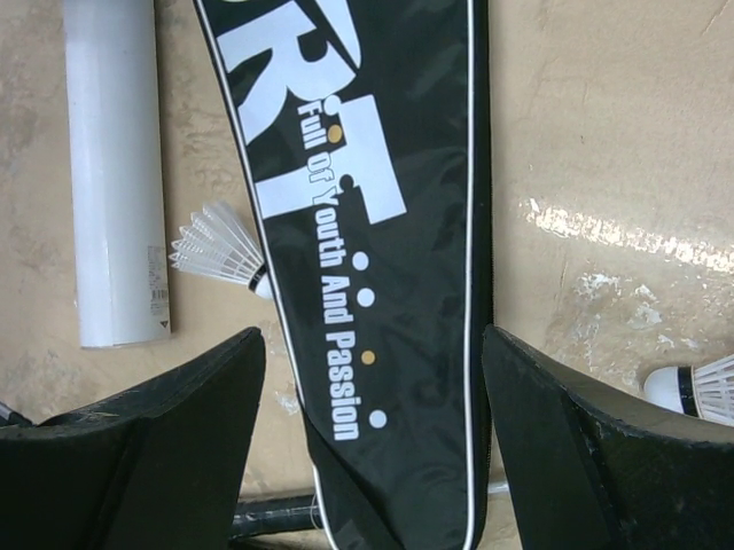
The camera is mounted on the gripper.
**gripper to the white tube at (110, 33): go left or go right?**
left

**so is the black bag at (358, 100) left of the tool tip or what
True or false?**
true

**Horizontally speaking, is the shuttlecock at (215, 246) right of the tool tip? True or false?**
false

**If the hand keeps moving straight where it points, how far until the fingertips are level with the black bag at (358, 100)?**
approximately 19.8 centimetres

**Teleop check — nudging the hand 6 centimetres forward, would it still be short of the shuttlecock at (215, 246)? True or false?**
true

